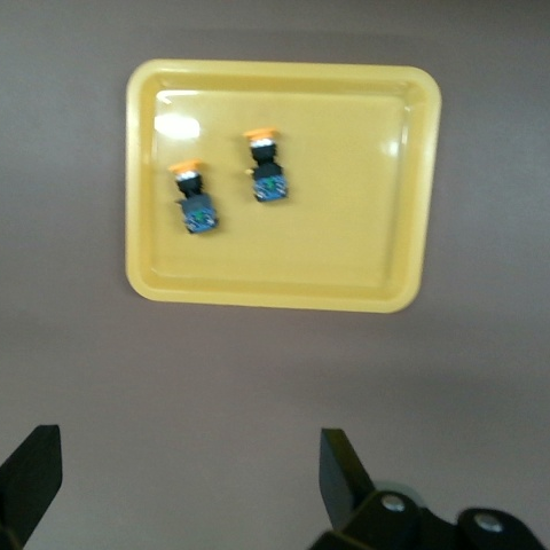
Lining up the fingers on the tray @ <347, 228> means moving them 15.9 cm to the right and 7.4 cm up.
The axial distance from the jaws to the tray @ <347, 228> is 36.3 cm.
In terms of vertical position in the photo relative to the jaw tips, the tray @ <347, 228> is further up.
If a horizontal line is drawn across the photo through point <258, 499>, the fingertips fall above it.
